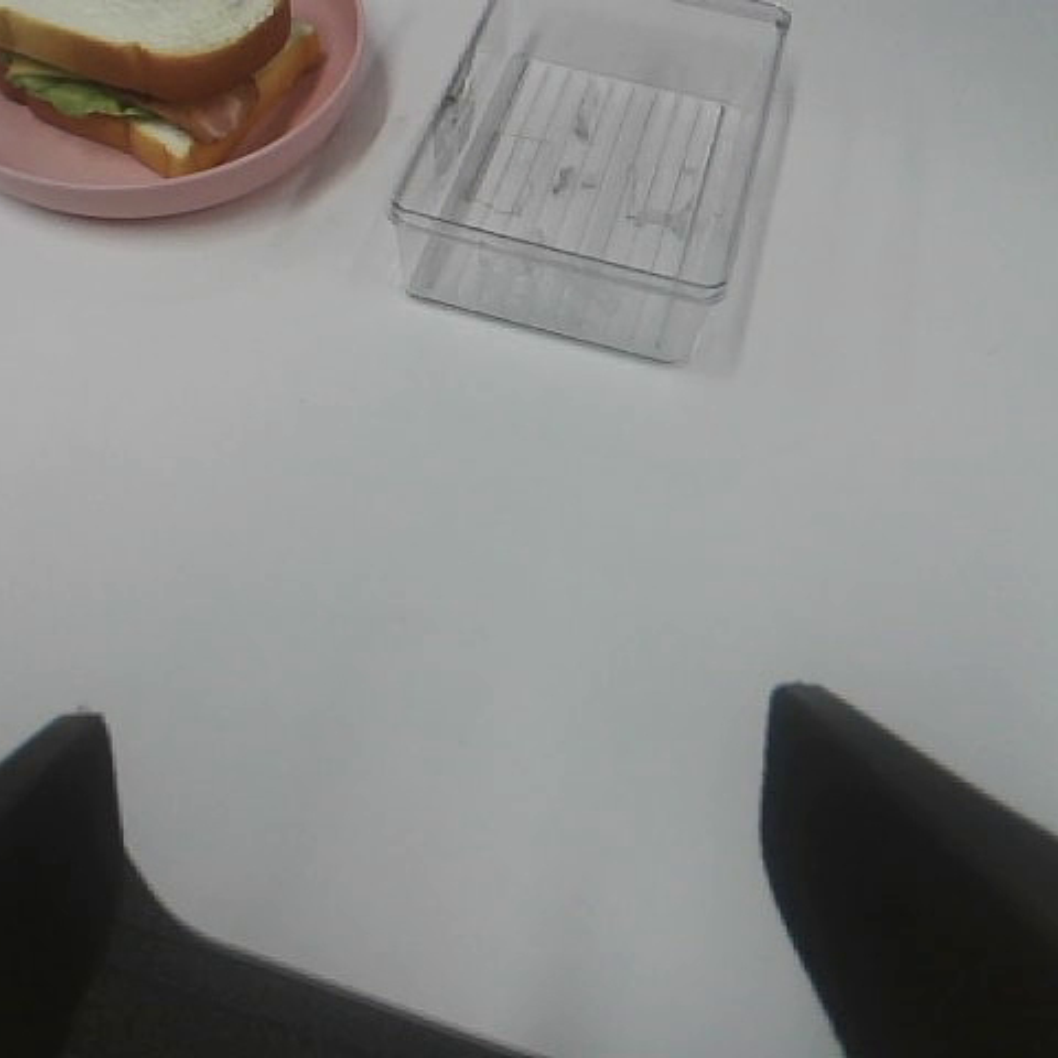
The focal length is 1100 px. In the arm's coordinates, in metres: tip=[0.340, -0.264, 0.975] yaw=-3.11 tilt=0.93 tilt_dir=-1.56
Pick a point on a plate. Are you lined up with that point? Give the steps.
Plate: at (29, 159)
Going straight down, the gripper lands at: (379, 1034)
Offset right in the image ≈ -0.157 m
Offset up in the image ≈ 0.341 m
Image right, in the arm's axes = (cos(yaw), sin(yaw)) = (cos(-3.11), sin(-3.11)) = (-1.000, -0.032)
Image up, in the arm's axes = (-sin(yaw), cos(yaw)) = (0.032, -1.000)
Move = offset right × image right + offset up × image up = -0.157 × (-1.000, -0.032) + 0.341 × (0.032, -1.000) = (0.168, -0.336) m
New position = tip + move = (0.340, -0.264) + (0.168, -0.336) = (0.508, -0.600) m
Length of the move = √(0.168² + (-0.336)²) = 0.376 m
Lined up (within 0.02 m)? 0.376 ≥ 0.02, so no
